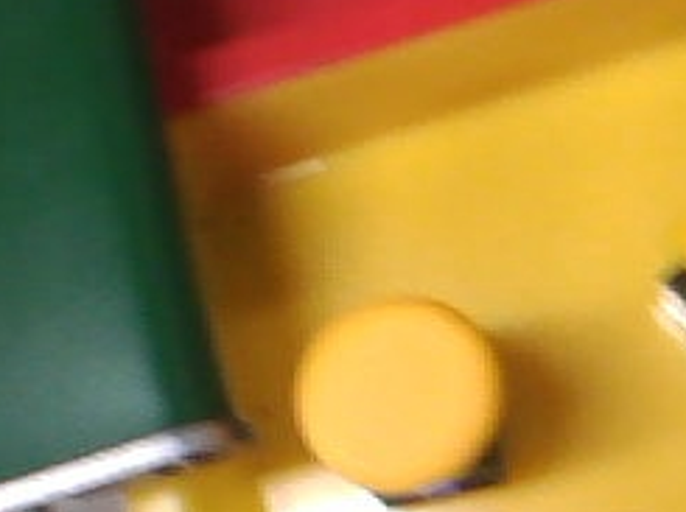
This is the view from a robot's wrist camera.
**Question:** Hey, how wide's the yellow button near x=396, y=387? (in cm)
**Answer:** 3.9 cm

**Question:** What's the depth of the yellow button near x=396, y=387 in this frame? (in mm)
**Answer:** 259 mm

